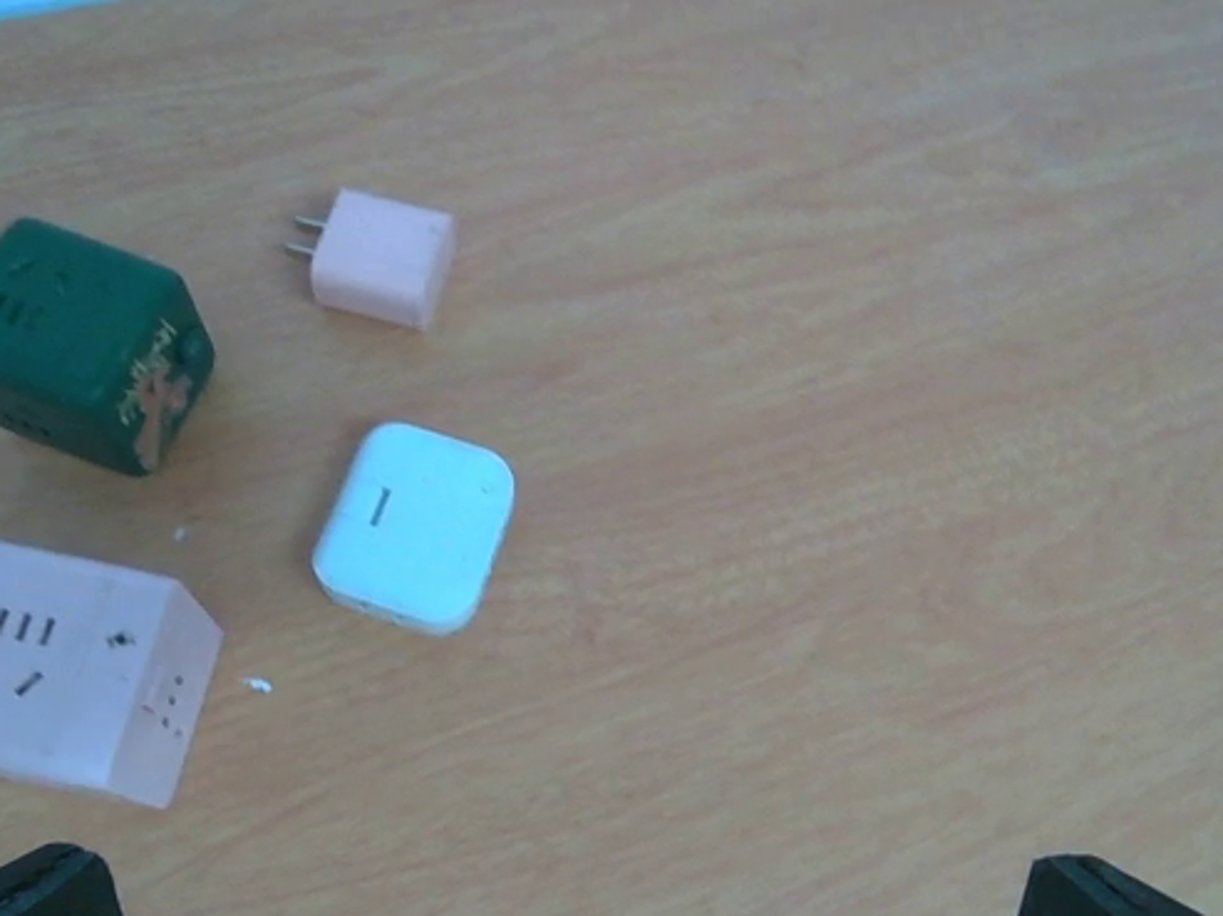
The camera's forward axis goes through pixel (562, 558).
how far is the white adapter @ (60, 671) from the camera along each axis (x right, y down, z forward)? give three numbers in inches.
(-5.2, 1.2, 10.0)
